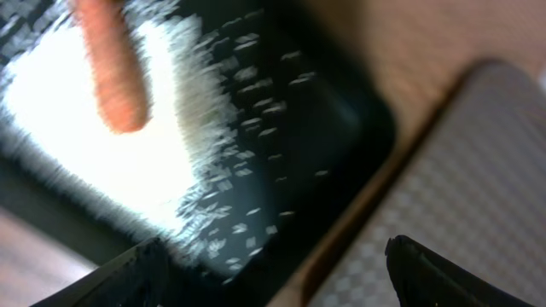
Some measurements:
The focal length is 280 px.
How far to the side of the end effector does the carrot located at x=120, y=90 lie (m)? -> left 0.083 meters
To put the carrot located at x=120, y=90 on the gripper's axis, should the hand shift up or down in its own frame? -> up
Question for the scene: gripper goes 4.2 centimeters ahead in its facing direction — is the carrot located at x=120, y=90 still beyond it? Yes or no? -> yes
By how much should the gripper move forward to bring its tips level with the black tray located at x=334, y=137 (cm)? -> 12.8 centimeters
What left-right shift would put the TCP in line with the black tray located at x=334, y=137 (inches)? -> right 1.8 inches
